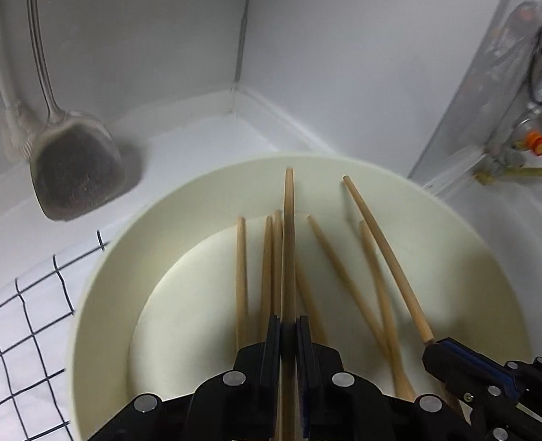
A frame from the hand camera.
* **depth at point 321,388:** 2.8 inches
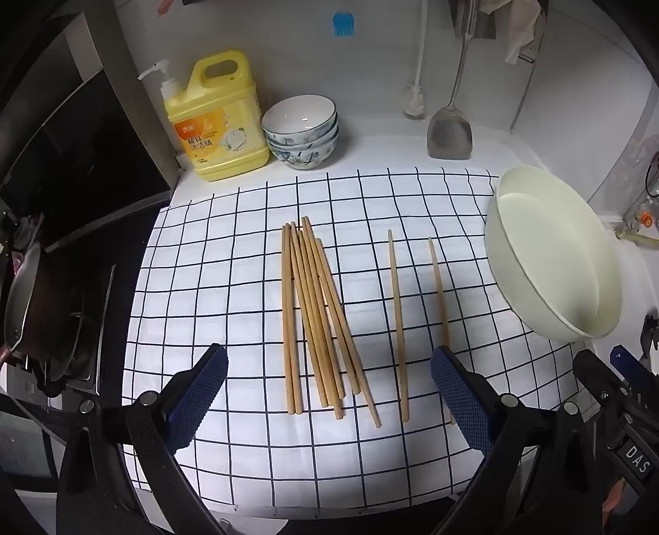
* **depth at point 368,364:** 10.0 inches
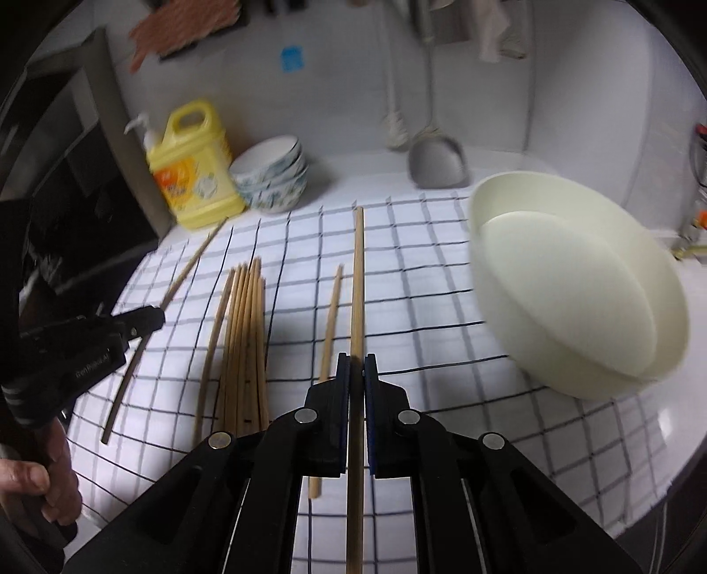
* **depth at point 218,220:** 16.5 inches
